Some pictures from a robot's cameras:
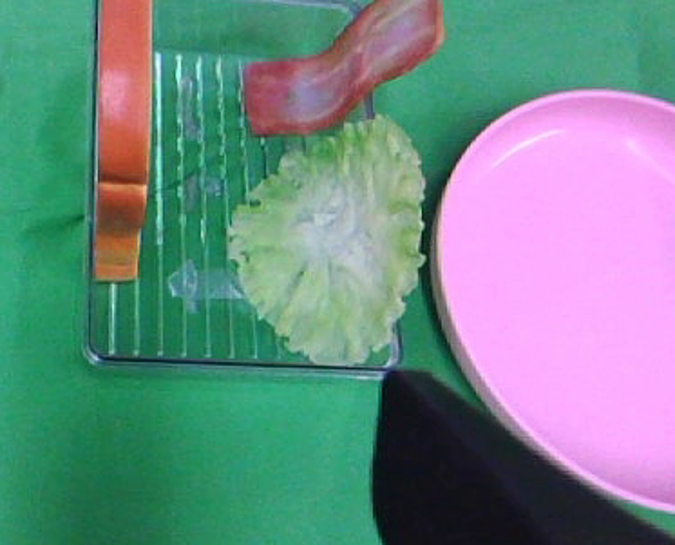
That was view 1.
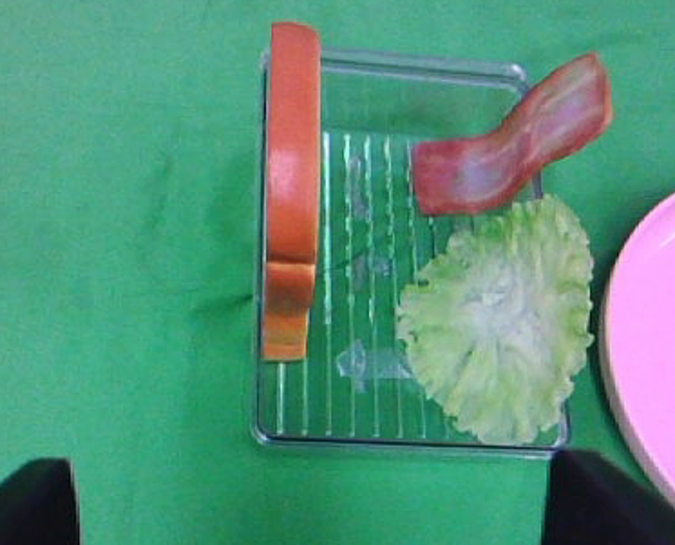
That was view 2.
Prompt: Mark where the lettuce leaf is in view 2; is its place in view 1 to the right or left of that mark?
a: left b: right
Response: a

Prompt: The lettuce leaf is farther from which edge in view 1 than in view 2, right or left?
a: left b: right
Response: b

